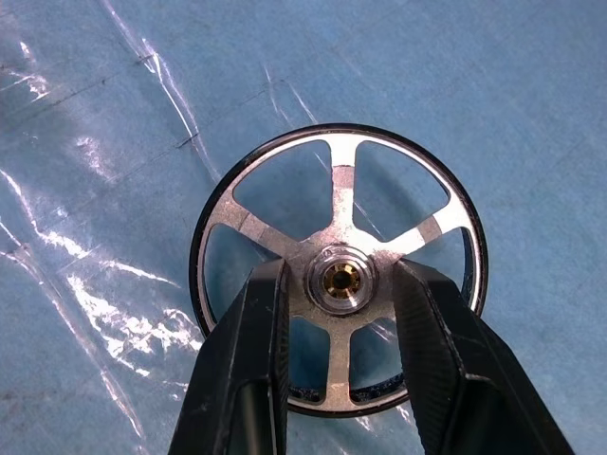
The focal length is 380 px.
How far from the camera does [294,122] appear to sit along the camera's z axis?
14.3cm

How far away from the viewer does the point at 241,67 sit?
144mm

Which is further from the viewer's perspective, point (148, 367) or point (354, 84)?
point (354, 84)

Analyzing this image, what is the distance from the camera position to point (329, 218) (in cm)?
13.4

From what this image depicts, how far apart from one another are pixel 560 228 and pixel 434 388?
124 mm

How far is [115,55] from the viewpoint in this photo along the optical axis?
0.441ft

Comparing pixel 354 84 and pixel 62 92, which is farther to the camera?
pixel 354 84

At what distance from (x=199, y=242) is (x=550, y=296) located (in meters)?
0.135

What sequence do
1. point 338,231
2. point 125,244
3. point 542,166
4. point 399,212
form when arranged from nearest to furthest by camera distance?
point 338,231 → point 125,244 → point 399,212 → point 542,166

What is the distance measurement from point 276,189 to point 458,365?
90 millimetres

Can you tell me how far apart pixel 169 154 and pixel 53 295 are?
58 millimetres

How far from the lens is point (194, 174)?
0.131m

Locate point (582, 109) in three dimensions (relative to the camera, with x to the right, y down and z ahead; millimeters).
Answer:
(135, -57, 176)

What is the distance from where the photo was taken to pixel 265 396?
0.198ft

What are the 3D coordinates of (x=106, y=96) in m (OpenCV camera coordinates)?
(-0.069, -0.048, 0.132)

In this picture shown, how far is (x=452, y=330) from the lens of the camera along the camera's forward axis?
0.221 ft

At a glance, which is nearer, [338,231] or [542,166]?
[338,231]

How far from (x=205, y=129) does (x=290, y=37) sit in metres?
0.055

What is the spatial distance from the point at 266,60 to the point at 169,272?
9.0cm

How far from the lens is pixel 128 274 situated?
0.387 feet

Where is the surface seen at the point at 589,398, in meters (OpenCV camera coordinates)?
(0.107, 0.063, 0.138)

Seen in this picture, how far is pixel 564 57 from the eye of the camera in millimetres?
183

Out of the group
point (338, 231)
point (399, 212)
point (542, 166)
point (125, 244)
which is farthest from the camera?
point (542, 166)
